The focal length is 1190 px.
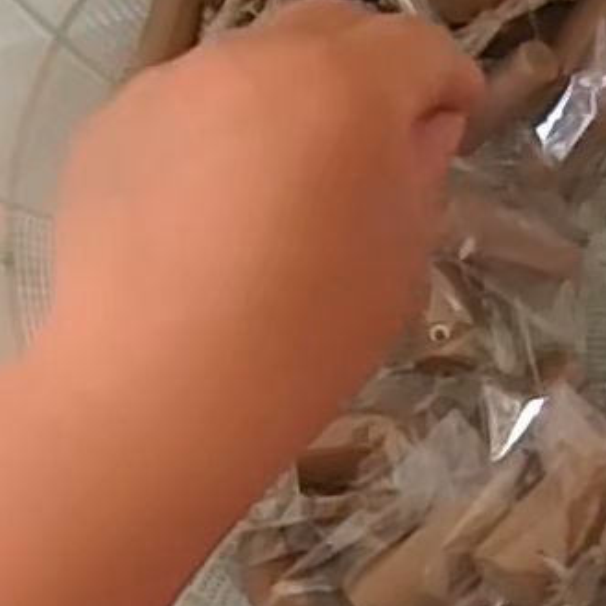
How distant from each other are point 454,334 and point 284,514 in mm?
83

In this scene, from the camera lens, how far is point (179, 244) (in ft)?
0.760

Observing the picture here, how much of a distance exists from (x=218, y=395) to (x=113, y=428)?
0.78 inches

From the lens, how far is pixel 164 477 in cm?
22.2

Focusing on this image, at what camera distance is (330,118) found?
22.9cm

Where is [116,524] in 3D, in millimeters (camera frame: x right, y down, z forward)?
(-33, 40, 220)

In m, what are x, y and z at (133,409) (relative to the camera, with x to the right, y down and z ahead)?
(-0.031, 0.019, 0.222)

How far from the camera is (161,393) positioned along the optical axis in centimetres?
22.2

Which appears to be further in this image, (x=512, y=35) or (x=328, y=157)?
(x=512, y=35)

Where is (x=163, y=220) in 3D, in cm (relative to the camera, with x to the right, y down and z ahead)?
(-2.7, -1.6, 23.6)

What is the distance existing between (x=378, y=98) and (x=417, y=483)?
151 mm

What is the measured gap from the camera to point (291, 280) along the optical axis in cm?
22.8

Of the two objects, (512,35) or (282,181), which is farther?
(512,35)

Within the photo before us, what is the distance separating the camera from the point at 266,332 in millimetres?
227

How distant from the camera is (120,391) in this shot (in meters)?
0.223

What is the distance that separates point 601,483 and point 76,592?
16.4 cm

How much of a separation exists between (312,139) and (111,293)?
0.160ft

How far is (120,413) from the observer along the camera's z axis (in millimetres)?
222

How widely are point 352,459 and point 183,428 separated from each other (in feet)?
0.463

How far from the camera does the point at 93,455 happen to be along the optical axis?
0.220 m
